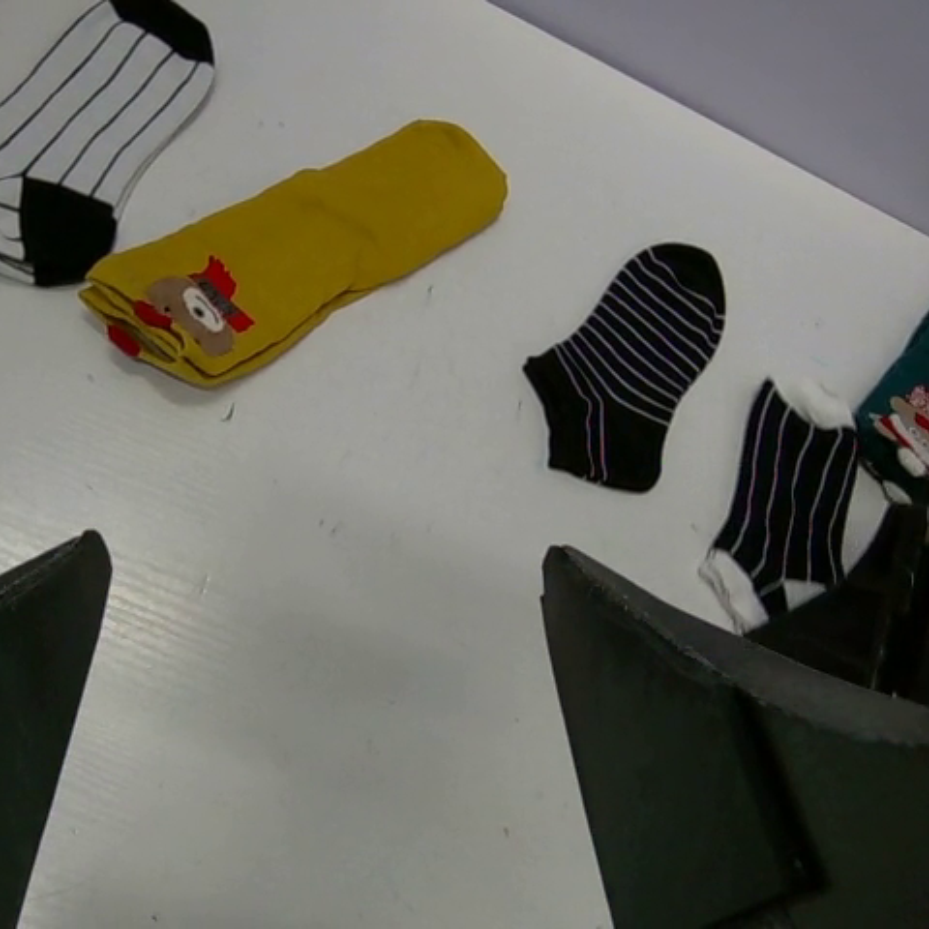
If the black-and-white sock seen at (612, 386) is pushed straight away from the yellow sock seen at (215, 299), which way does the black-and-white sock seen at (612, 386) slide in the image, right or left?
Right
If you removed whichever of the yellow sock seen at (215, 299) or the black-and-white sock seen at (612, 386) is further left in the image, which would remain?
The black-and-white sock
